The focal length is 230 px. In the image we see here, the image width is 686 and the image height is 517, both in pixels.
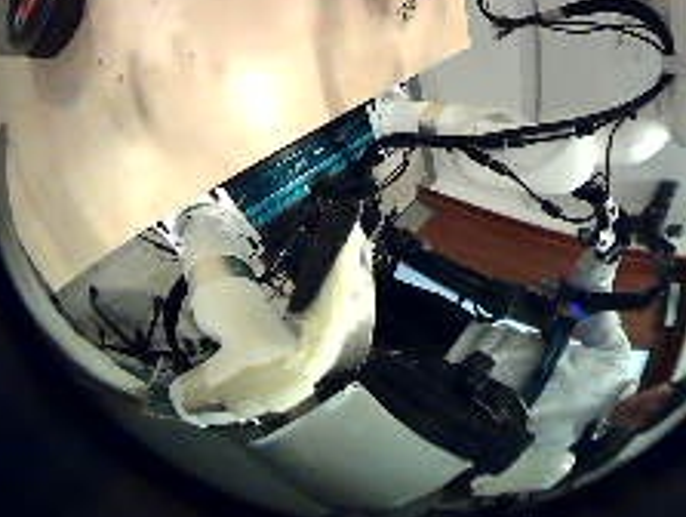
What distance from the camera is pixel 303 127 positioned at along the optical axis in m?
0.344

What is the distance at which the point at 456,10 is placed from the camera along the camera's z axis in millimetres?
330

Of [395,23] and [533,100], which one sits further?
[533,100]

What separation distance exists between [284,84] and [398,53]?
268 mm

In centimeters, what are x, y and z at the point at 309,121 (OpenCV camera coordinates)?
(-6.4, -21.0, 34.2)

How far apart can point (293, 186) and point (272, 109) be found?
0.174m

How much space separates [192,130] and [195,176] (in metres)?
0.066

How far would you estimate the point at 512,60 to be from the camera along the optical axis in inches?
24.27

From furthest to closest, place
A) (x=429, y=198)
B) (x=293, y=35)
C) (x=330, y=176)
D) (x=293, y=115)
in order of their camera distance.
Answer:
(x=429, y=198) → (x=330, y=176) → (x=293, y=115) → (x=293, y=35)

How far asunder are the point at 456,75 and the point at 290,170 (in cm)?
116.4

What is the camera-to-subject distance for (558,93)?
23.49 inches

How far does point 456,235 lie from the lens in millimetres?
1606

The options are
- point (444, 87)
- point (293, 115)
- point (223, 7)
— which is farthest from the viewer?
point (444, 87)

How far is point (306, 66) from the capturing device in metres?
0.277

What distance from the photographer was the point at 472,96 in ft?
3.108

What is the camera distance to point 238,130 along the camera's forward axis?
0.975ft

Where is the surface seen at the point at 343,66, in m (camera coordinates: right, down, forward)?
(-0.015, -0.309, 0.304)

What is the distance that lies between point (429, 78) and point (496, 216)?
1.065 m

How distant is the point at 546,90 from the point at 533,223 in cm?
88.8

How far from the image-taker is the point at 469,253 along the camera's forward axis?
1503 mm

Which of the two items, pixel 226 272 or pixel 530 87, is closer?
pixel 226 272

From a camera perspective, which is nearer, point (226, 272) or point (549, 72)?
point (226, 272)

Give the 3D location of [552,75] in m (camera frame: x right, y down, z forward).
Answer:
(0.943, -0.656, 0.544)
